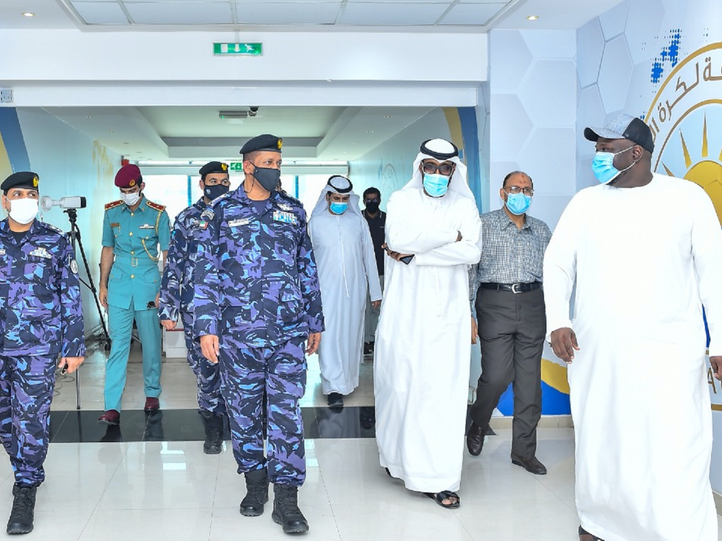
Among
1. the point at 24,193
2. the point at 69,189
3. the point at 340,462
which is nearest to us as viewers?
the point at 24,193

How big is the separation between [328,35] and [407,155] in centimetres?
451

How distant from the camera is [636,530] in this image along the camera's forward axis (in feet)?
9.89

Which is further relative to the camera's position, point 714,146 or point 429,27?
point 429,27

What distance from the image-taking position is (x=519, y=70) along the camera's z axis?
5459 millimetres

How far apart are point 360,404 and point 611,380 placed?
10.4 feet

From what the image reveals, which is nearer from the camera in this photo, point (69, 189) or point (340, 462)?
point (340, 462)

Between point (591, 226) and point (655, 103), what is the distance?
5.10ft

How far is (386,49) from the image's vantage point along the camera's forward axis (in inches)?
218

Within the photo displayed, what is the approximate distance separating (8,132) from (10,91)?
51 cm

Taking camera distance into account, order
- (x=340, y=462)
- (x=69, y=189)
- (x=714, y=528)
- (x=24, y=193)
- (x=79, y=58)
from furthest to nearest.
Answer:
(x=69, y=189) → (x=79, y=58) → (x=340, y=462) → (x=24, y=193) → (x=714, y=528)

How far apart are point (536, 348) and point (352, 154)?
10.2m

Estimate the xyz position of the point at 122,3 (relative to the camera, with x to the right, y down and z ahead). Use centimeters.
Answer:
(-143, -160, 460)

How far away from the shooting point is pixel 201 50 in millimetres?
5408

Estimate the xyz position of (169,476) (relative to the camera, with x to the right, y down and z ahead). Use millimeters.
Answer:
(-1052, 1132, 4246)

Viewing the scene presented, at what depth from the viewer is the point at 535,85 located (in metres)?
5.46

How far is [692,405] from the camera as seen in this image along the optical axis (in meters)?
2.92

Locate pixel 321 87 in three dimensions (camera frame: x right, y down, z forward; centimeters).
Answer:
(-30, -136, 576)

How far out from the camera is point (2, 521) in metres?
3.57

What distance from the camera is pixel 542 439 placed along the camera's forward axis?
5.10 metres

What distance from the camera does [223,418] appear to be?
495 centimetres

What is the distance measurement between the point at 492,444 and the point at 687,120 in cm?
226

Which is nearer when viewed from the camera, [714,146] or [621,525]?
[621,525]
